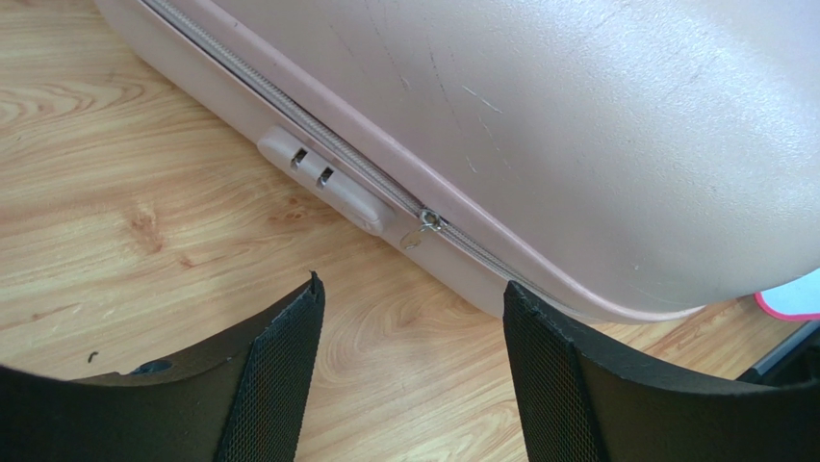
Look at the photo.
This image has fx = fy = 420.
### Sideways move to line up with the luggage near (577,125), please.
5.4 centimetres to the right

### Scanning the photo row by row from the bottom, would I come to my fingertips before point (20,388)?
nope

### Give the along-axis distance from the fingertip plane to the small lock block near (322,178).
approx. 8.0 centimetres

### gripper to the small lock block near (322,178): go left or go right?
left

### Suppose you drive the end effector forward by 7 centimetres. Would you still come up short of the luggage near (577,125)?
nope

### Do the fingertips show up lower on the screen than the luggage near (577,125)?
yep

